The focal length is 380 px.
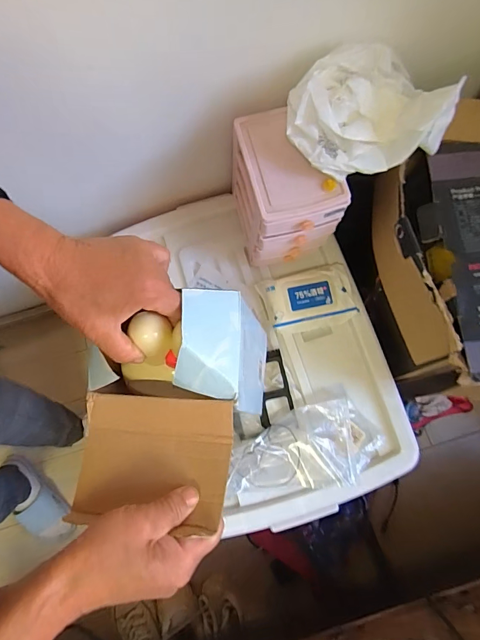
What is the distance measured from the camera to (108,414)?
1.175ft

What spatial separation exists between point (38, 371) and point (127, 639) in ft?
2.28

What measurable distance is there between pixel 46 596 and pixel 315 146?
1.773 feet

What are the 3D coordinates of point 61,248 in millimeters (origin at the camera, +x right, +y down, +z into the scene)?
(-138, -55, 294)

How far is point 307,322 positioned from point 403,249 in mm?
214

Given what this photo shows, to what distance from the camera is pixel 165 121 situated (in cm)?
60.0

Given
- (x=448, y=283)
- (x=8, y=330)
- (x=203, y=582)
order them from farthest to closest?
1. (x=8, y=330)
2. (x=203, y=582)
3. (x=448, y=283)

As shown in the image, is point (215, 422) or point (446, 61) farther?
point (446, 61)

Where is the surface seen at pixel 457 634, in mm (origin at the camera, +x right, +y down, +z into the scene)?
(286, 413, 510)

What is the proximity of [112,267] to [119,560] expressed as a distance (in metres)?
0.21

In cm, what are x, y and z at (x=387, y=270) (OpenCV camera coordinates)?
(25.4, -8.5, 66.6)

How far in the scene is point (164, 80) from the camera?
21.82 inches

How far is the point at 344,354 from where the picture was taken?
0.72m

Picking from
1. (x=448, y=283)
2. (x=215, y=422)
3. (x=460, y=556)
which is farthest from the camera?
(x=460, y=556)

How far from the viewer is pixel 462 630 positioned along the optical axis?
1.690 feet

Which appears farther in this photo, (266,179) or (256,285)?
(256,285)

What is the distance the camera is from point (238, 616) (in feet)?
2.75

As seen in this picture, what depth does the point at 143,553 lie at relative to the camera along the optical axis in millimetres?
262

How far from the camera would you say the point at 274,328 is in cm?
70.3

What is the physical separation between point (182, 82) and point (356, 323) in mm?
490

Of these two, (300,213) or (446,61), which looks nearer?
(300,213)

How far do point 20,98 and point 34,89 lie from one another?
24 millimetres

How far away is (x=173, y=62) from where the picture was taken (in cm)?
53.8
